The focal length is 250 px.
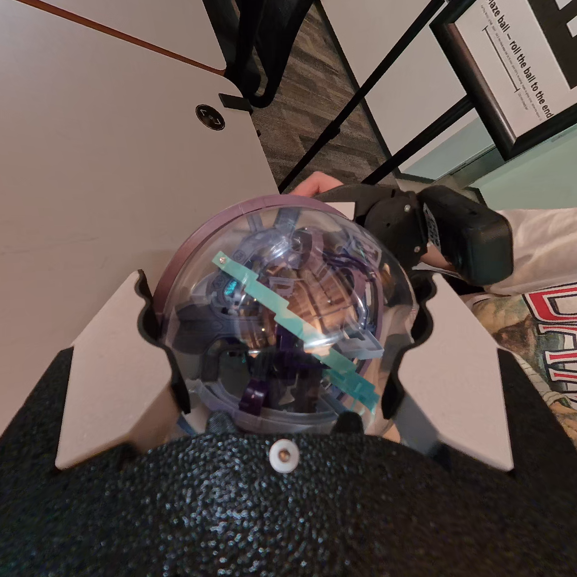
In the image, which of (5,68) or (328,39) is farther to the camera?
(328,39)

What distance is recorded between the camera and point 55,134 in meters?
0.195

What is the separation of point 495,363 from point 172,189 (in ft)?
0.876

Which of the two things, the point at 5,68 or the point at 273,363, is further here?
the point at 5,68

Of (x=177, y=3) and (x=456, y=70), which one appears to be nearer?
(x=177, y=3)

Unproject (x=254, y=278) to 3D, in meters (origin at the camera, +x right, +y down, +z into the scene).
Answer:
(-0.016, -0.005, 0.114)

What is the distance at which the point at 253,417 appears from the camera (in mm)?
111

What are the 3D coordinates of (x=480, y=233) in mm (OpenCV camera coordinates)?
(109, -31, 141)

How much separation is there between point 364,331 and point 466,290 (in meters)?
0.306

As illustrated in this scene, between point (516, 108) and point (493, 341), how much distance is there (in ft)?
1.655

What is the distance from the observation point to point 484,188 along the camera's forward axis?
327.5 centimetres

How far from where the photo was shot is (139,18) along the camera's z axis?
28.5cm

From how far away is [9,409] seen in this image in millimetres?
139

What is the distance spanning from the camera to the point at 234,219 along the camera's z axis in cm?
12.5

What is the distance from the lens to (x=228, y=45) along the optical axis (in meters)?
0.682

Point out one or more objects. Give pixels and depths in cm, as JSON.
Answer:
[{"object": "stepped track", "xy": [294, 323], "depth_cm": 10.9}, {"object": "maze ball", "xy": [278, 310], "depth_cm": 10.9}, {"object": "framed sign", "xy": [518, 55], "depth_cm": 35.3}, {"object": "bench", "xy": [87, 166], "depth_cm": 20.1}, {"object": "floor", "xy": [310, 103], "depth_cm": 196.4}]

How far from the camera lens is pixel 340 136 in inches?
81.65

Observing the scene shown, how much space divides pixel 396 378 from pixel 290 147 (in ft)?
5.955
